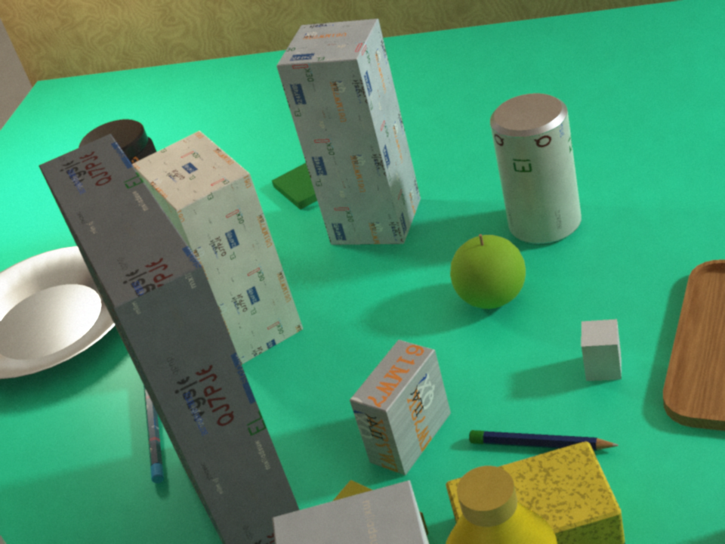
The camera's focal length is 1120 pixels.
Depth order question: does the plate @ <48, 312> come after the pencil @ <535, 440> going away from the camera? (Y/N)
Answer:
Y
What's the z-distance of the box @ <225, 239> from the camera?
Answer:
0.904 m
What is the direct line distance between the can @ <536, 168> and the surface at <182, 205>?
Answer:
0.301 m
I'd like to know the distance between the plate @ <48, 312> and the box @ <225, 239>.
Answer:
0.278 m
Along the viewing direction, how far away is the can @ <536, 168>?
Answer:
0.951 m
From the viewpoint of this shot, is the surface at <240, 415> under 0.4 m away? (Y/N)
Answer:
N
